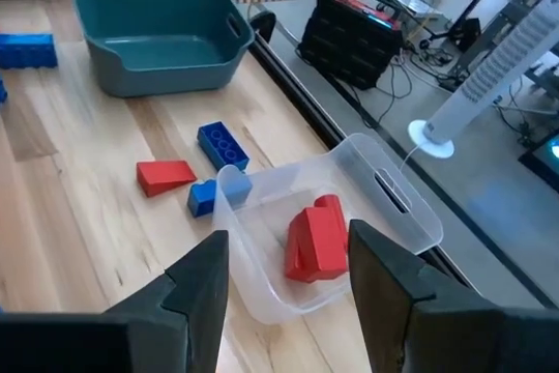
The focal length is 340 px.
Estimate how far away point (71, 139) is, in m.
0.370
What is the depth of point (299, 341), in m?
0.307
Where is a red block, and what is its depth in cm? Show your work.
Position in the image: (163, 175)
Edges: (160, 162), (170, 189)
Size in pixels = √((170 - 160)² + (189 - 162)²) = 29 px
Real size ≈ 3.2 cm
Distance from the camera = focal length · real size / size in pixels = 340 · 3.2 / 29 = 37.5 cm
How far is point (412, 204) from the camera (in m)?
0.345
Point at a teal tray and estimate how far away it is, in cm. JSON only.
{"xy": [168, 45], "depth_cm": 50.2}
